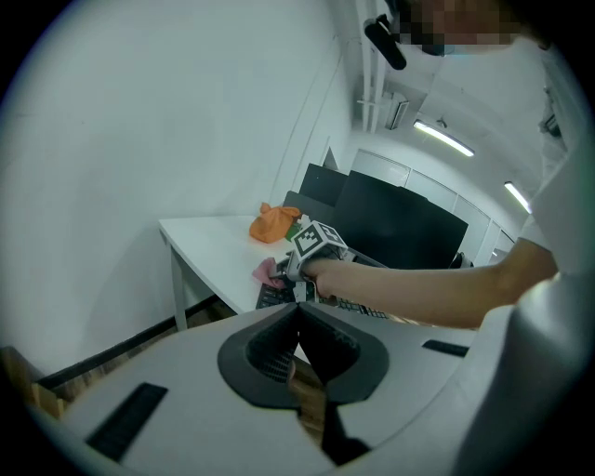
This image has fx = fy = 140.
Looking at this photo, is the spot at (351, 201) farther from the camera than the spot at (384, 152)? Return JSON.
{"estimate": false}
What's the depth to the spot at (296, 138) (centimeters)? Return JSON.
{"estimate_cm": 106.4}
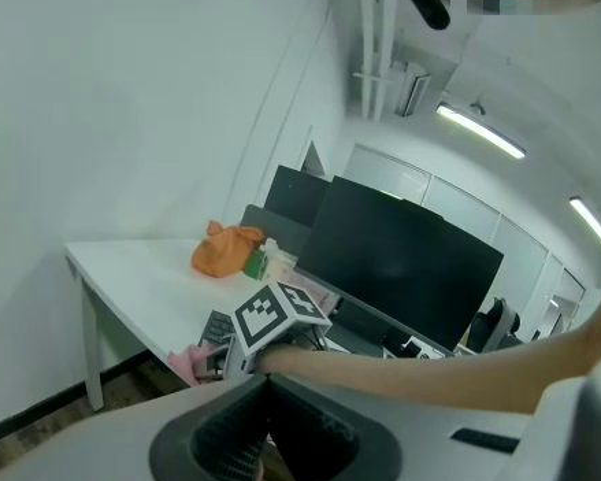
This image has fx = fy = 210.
Looking at this photo, is the spot at (390, 97) farther from the camera than the spot at (101, 267)? Return JSON.
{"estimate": true}
What's the depth to the spot at (173, 281) (centimeters)? Return JSON.
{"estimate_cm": 46.9}
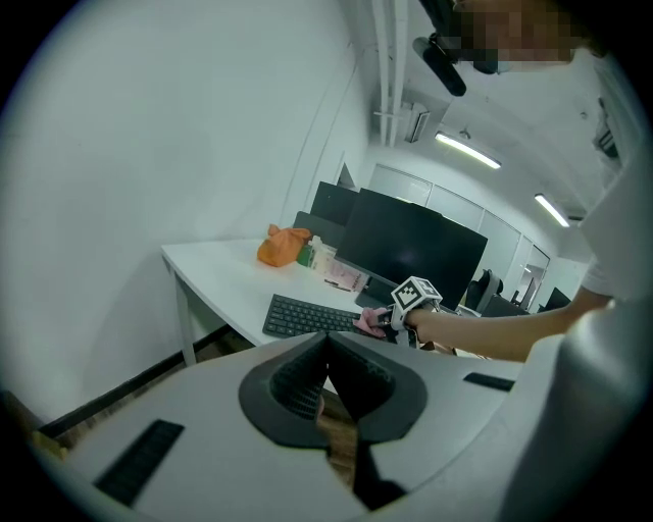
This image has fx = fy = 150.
Looking at this photo, is the spot at (443, 212) farther from the camera than the spot at (278, 235)? Return JSON.
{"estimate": true}
What's the depth to the spot at (354, 238) (centimeters)? Return JSON.
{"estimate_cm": 62.4}
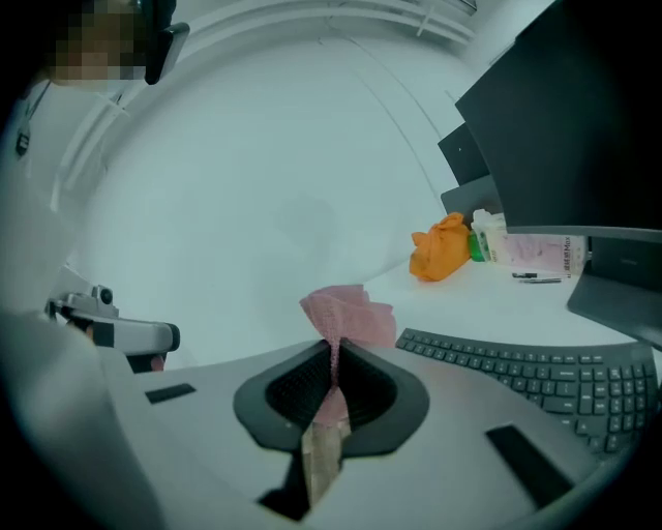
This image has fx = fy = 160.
Looking at this photo, is the spot at (467, 219) farther from the camera than the spot at (304, 246)? Return JSON.
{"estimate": false}
What's the depth to the spot at (460, 317) (centimeters)? Return JSON.
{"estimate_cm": 27.0}
